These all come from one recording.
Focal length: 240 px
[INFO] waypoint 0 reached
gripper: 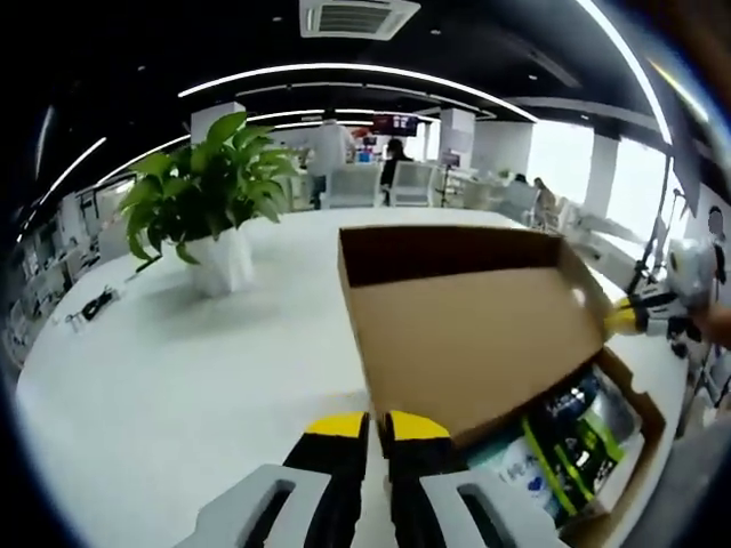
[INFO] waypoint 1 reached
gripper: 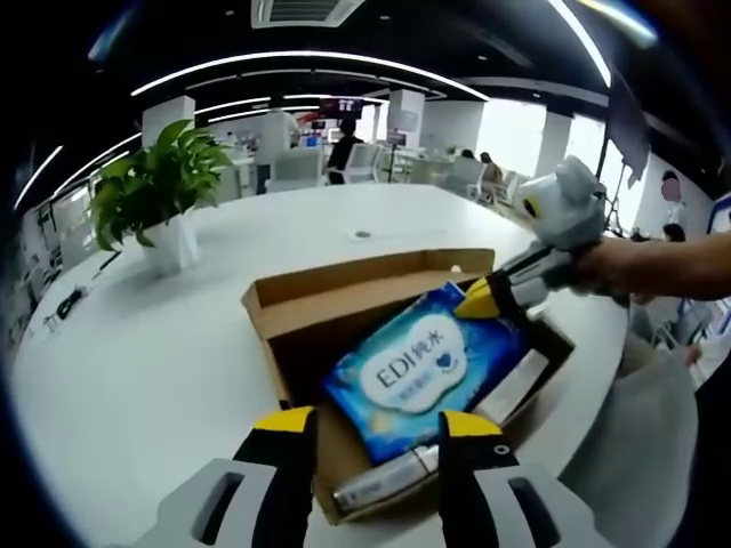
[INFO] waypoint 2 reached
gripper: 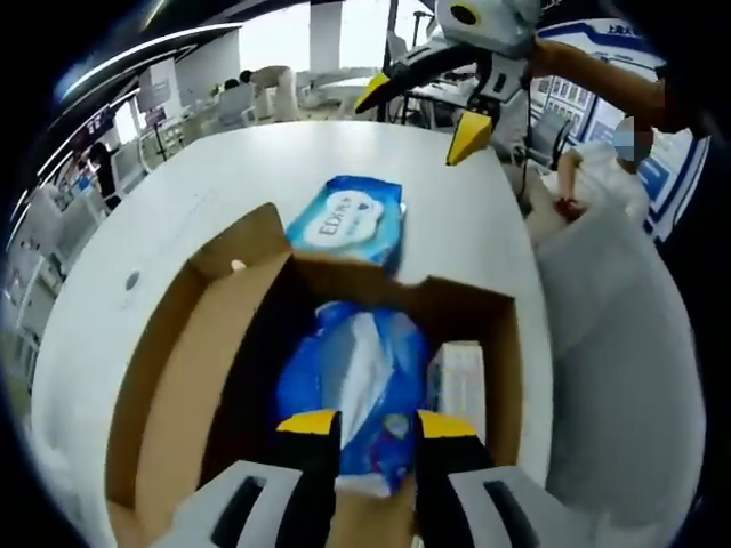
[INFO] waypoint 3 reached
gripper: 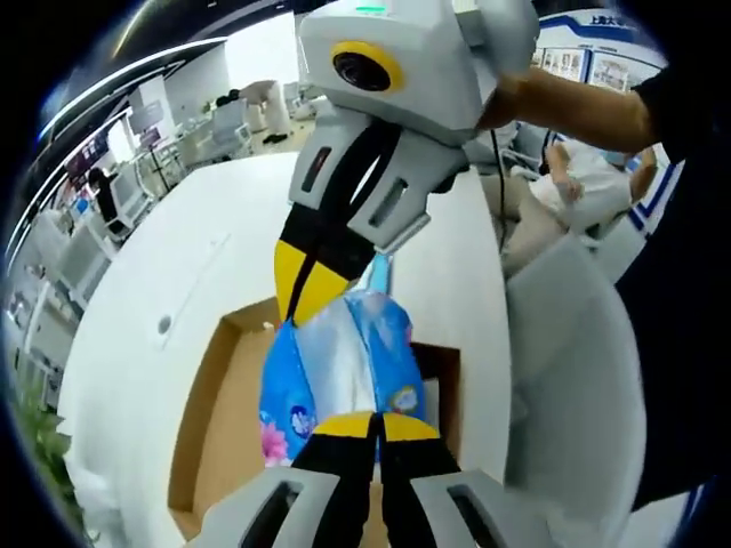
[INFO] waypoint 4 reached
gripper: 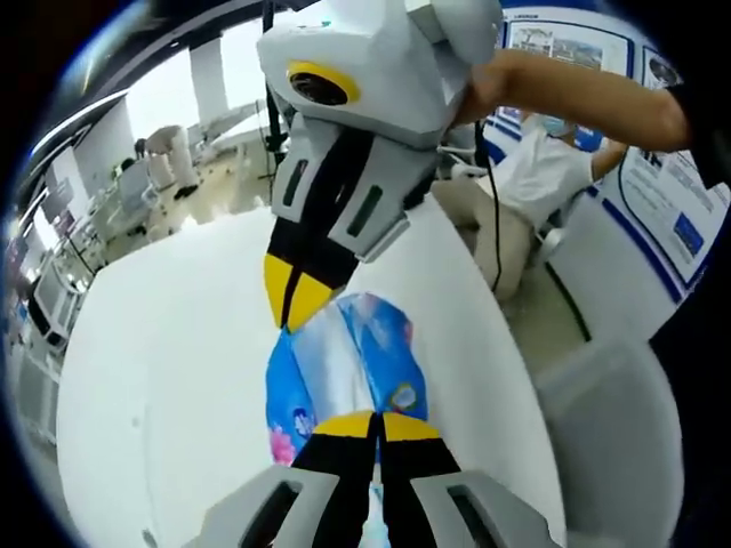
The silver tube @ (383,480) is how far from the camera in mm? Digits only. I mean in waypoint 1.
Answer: 155
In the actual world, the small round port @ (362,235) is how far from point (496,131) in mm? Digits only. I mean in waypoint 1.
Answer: 5121
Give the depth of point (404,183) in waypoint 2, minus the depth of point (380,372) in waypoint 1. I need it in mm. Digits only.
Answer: 159
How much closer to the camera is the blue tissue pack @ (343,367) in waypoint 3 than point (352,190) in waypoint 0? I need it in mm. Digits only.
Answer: 1762
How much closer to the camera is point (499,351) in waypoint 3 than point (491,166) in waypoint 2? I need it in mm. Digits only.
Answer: 150
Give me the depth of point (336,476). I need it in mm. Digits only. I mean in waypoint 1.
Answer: 173
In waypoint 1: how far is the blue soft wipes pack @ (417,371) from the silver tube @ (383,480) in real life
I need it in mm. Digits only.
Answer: 103
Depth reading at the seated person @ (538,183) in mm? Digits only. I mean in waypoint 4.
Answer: 734
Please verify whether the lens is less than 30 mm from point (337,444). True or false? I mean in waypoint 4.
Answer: False
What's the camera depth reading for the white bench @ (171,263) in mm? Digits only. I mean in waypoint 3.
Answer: 424
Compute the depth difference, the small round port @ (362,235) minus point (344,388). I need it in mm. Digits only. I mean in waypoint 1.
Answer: 370
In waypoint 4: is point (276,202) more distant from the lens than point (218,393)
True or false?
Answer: False
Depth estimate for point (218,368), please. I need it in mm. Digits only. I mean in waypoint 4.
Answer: 274
